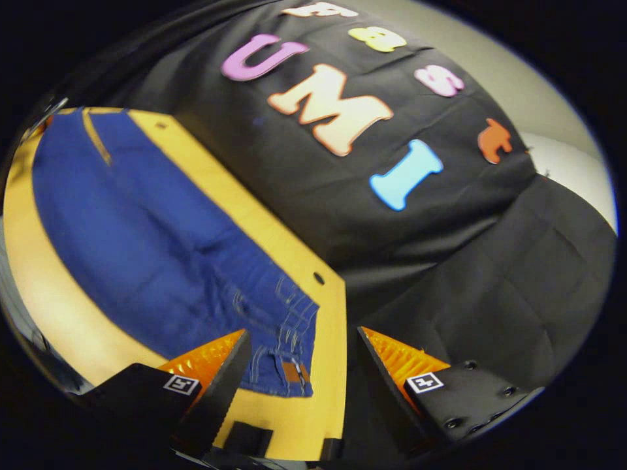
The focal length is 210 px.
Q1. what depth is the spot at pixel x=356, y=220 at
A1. Approx. 28.6 in

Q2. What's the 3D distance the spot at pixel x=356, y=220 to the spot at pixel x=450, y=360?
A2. Approx. 27.6 in

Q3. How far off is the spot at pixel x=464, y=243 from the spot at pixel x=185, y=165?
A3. Approx. 44.4 in

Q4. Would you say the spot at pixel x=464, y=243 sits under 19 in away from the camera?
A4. No

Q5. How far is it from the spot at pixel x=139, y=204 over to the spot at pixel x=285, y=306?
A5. Approx. 15.6 in

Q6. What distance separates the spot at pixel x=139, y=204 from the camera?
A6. Approx. 11.3 in

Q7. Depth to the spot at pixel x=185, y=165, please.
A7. Approx. 20.1 in

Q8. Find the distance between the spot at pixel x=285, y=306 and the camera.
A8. Approx. 17.3 in

